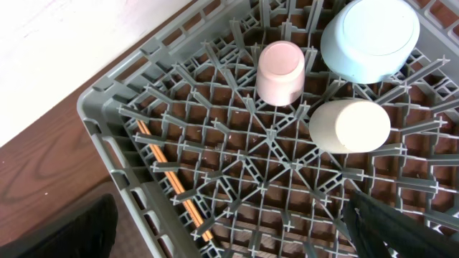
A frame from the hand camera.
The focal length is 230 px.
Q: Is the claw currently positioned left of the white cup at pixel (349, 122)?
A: Yes.
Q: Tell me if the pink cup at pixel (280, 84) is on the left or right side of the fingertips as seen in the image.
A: Right.
